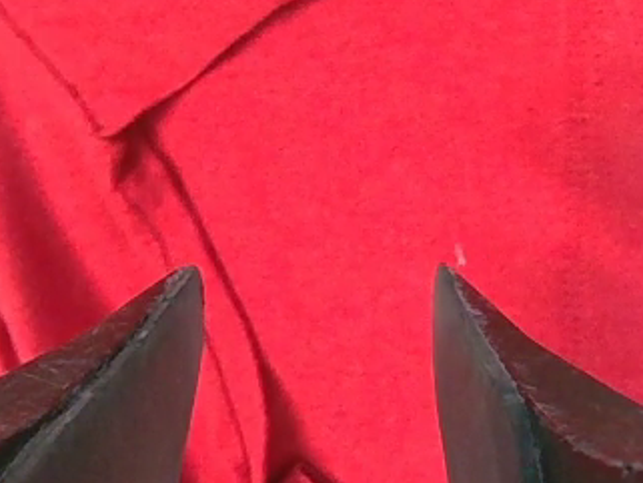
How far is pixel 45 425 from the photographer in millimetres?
80

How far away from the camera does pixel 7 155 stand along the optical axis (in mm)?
259

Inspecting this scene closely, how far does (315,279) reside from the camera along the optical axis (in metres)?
0.238

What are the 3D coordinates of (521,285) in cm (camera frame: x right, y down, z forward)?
(5.3, 1.1, 20.9)

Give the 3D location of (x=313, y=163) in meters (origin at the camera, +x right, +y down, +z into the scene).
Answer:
(-0.002, -0.022, 0.222)

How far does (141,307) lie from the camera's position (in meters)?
0.124

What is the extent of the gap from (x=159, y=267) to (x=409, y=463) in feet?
0.330

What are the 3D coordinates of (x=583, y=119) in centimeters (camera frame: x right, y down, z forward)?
(6.2, -2.9, 18.4)

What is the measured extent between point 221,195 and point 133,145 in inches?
1.27

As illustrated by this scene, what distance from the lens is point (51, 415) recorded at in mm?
82

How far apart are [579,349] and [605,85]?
7.1cm

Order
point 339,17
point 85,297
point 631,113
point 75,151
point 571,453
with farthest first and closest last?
point 85,297, point 75,151, point 339,17, point 631,113, point 571,453

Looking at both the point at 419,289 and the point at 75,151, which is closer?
the point at 419,289

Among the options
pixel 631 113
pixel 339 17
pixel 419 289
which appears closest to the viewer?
pixel 631 113

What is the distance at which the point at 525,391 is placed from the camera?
0.088m

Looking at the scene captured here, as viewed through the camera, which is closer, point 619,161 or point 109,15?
point 619,161

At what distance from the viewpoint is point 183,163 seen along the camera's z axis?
24.1cm

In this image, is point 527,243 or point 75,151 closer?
point 527,243

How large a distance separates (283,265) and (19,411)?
0.519 feet

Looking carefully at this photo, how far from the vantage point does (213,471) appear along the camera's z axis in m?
0.285

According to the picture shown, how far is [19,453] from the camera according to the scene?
71 millimetres

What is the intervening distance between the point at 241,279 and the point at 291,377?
0.036 m

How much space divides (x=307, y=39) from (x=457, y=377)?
0.120 metres
